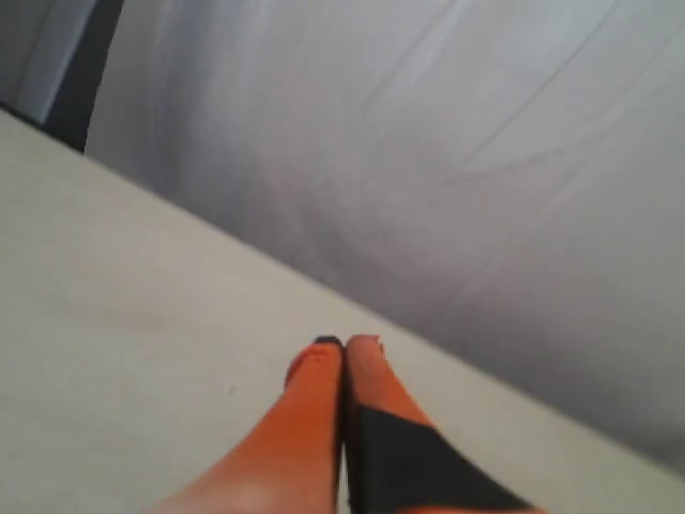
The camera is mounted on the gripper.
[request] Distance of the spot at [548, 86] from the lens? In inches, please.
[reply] 26.4 inches
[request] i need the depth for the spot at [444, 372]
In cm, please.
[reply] 73.3 centimeters
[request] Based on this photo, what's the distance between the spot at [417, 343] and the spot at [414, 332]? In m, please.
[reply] 0.172 meters
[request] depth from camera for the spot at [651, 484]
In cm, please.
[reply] 81.9 centimeters
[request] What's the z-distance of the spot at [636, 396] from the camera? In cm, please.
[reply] 90.0 centimeters
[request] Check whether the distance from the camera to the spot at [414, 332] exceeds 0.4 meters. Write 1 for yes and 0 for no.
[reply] 1
